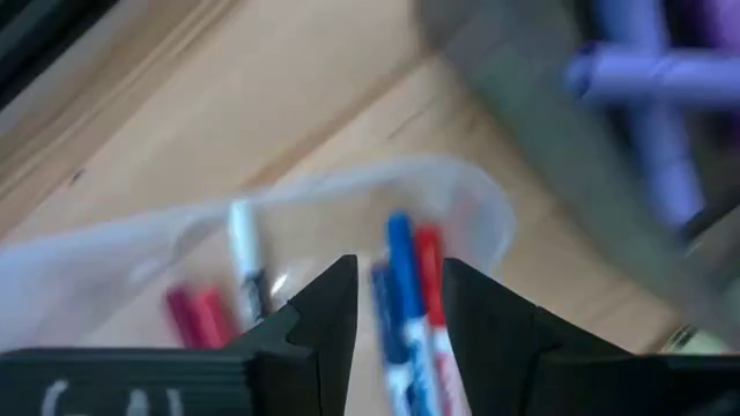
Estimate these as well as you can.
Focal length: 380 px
Along the camera's viewing axis, the surface at [301, 130] is 0.16 m out.
In this image, the depth of the surface at [413, 29] is roughly 0.15 m.
From where the picture was taken, the surface at [622, 309] is about 0.18 m away.
The z-distance from the camera to the surface at [193, 75] is 0.15 m.
The z-distance from the camera to the surface at [390, 283] is 0.16 m.
The depth of the surface at [339, 301] is 0.07 m.
Measured from the camera, the surface at [267, 311] is 0.17 m away.
